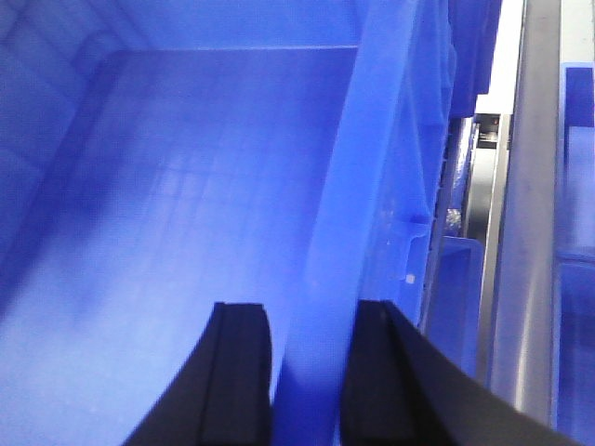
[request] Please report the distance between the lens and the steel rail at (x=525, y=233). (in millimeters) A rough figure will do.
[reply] The camera is 346 mm from the steel rail at (x=525, y=233).
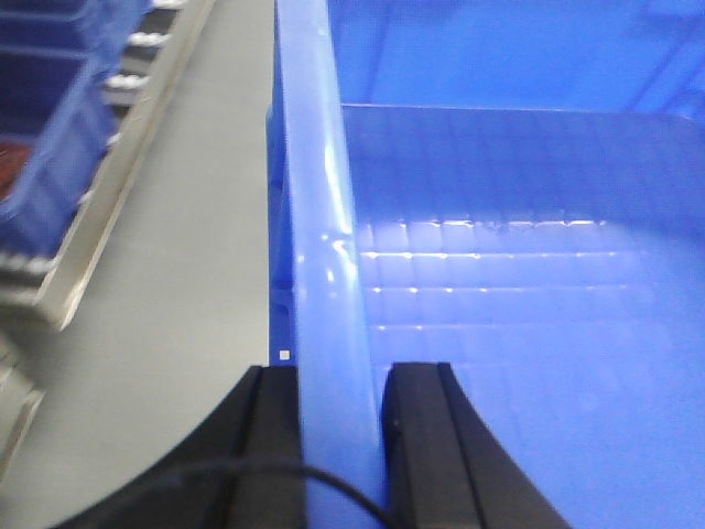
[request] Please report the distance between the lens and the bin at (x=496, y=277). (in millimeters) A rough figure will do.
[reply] The camera is 311 mm from the bin at (x=496, y=277).
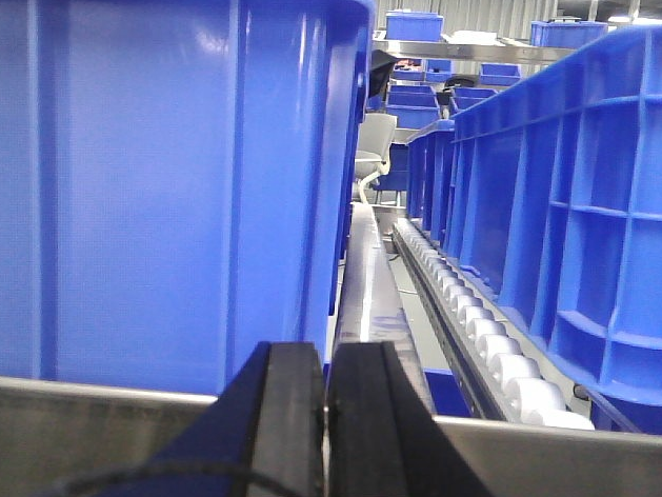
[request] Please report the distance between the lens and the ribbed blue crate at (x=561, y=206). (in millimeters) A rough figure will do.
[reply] The camera is 279 mm from the ribbed blue crate at (x=561, y=206).
